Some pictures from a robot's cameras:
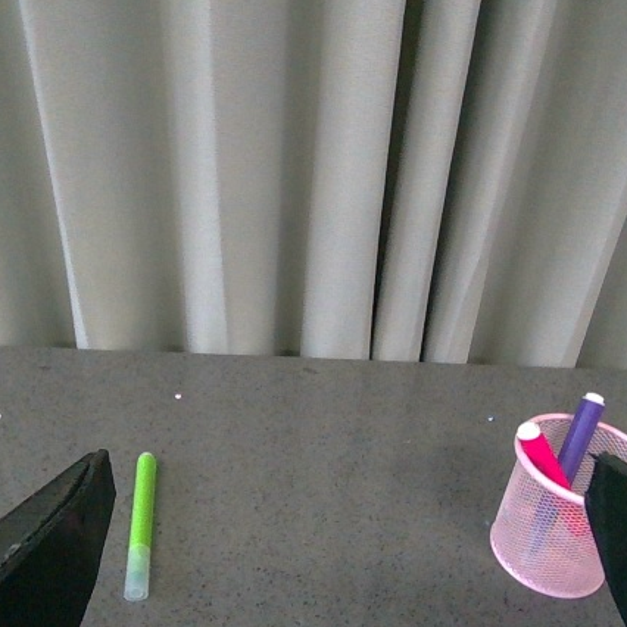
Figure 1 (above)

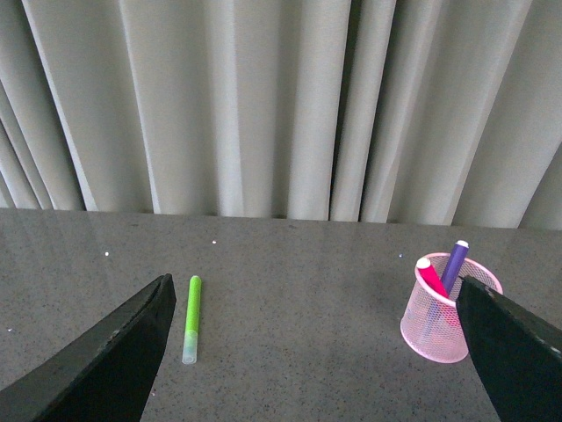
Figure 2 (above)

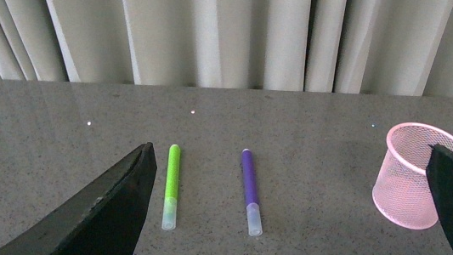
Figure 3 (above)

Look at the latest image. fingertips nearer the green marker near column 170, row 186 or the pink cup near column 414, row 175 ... the pink cup
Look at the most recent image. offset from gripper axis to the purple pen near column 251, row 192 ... left by 15 millimetres and down by 262 millimetres
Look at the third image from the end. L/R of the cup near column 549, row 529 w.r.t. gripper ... right
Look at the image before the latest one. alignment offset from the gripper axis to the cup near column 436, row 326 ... right by 163 millimetres and down by 227 millimetres
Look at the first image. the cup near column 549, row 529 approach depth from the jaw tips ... 194 millimetres
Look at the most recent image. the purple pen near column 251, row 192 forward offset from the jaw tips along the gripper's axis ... 228 millimetres
